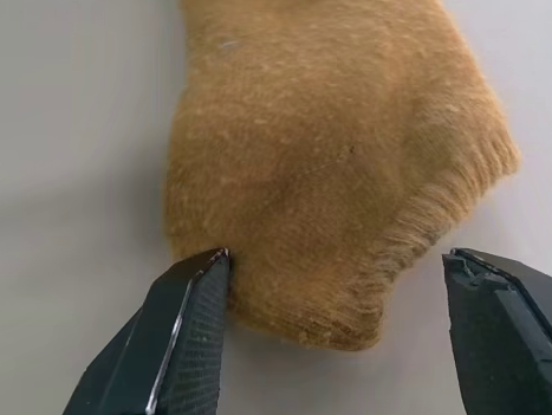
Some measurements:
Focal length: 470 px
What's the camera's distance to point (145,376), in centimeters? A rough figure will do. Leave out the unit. 6
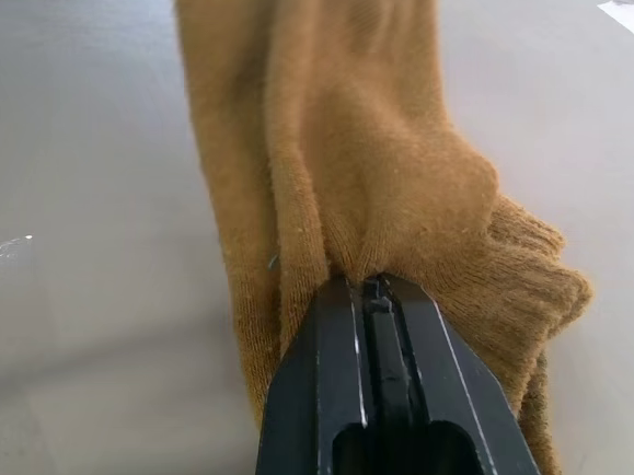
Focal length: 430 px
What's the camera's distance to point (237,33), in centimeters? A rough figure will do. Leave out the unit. 11
